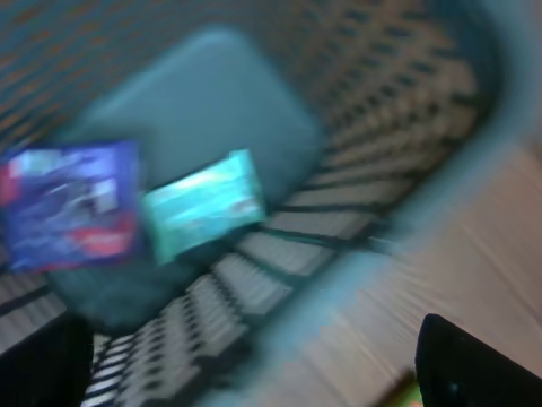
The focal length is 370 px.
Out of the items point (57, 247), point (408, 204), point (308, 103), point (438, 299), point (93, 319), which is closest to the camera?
point (408, 204)

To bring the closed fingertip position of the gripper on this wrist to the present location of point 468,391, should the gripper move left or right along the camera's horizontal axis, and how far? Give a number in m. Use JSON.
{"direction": "right", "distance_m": 0.047}

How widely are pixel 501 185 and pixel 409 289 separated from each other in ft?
0.694

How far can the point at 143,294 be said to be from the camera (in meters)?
0.404

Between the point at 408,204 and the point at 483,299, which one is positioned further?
the point at 483,299

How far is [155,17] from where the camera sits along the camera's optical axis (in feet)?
1.169

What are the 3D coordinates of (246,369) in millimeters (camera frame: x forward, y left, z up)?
(181, 12, -82)

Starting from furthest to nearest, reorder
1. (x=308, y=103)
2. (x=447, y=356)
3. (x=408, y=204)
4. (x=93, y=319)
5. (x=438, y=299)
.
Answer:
(x=438, y=299) → (x=308, y=103) → (x=93, y=319) → (x=408, y=204) → (x=447, y=356)

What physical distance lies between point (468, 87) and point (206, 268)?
30.2cm

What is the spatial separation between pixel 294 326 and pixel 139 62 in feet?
1.148

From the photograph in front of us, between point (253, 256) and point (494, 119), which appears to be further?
point (253, 256)

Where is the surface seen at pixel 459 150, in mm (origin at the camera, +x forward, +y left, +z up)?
(236, -117, 33)

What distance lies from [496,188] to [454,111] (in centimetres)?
34.6

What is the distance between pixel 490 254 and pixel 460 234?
0.183 feet

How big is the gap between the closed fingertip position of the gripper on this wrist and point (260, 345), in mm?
100

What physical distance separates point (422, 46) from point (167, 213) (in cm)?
28.8

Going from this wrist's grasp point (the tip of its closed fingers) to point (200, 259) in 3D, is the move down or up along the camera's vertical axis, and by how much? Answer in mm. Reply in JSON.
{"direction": "down", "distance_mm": 30}

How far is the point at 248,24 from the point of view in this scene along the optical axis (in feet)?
1.393

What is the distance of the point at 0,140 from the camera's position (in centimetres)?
33.7

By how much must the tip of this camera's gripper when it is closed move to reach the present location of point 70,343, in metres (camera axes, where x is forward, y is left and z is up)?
(-0.014, 0.039, 0.002)

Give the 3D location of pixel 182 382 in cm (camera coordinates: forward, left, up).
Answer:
(20.5, 5.1, -10.2)

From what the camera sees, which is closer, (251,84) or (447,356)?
(447,356)

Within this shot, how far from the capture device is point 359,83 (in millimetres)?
353

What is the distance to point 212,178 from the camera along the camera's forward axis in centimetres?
41.6

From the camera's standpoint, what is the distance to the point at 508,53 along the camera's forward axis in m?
0.236

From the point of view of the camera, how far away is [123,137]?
418 millimetres

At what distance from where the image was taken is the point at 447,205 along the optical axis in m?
0.214
